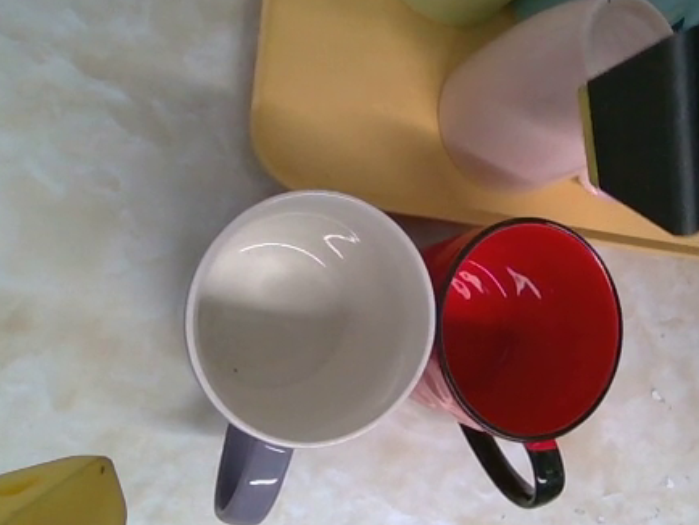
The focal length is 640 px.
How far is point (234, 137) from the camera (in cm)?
29.2
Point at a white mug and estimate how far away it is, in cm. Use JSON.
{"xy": [311, 305], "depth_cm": 29.6}
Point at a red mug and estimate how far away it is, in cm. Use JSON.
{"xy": [527, 348], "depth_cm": 31.5}
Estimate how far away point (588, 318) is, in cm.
28.1
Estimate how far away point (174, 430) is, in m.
0.27
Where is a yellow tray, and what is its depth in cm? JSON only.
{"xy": [351, 66], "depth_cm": 31.5}
